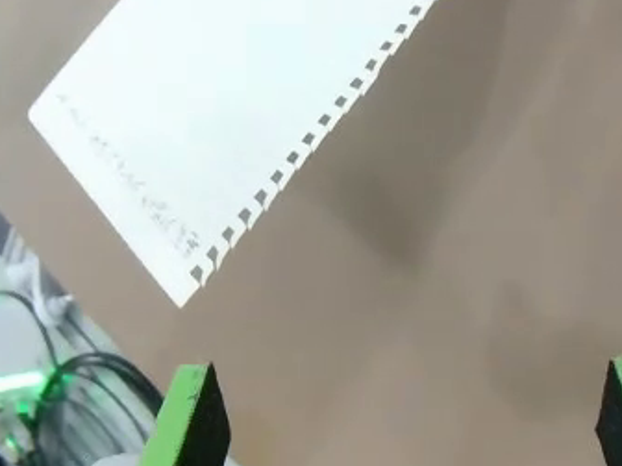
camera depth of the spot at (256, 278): 45.4 cm
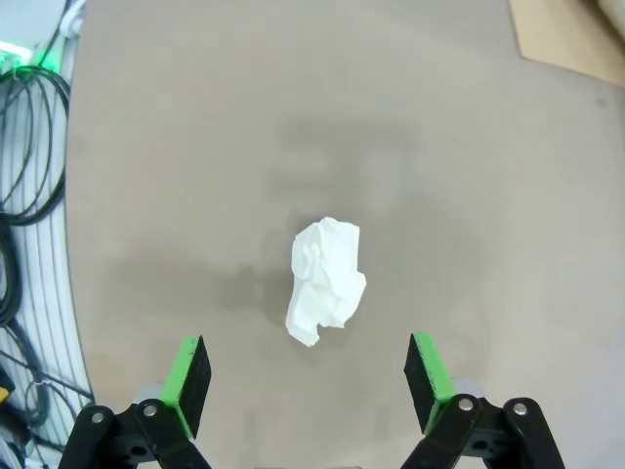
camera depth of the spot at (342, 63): 20.1 cm
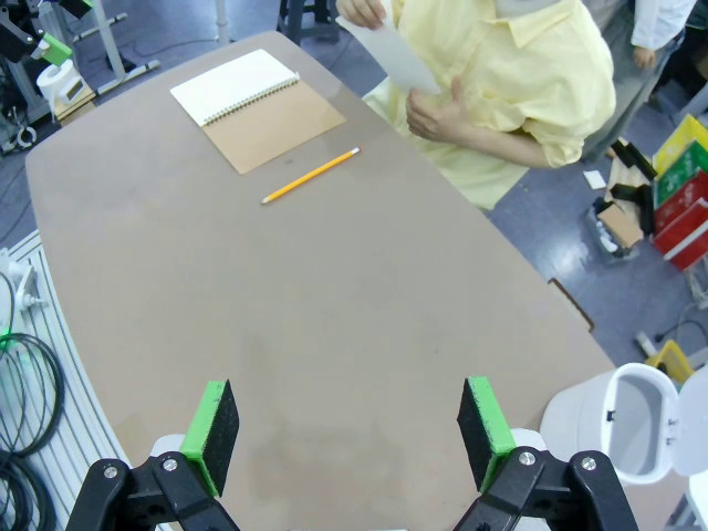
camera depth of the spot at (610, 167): 196.8 cm
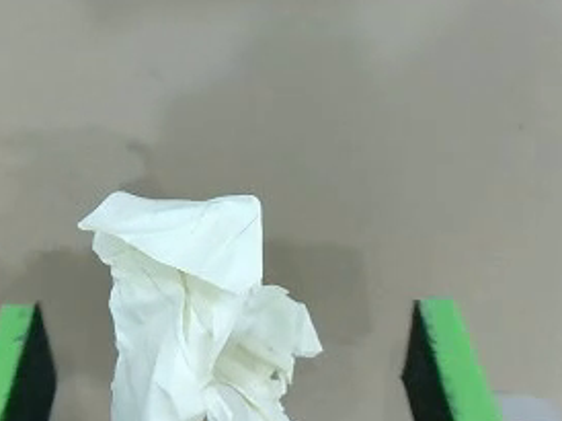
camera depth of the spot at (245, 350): 13.2 cm
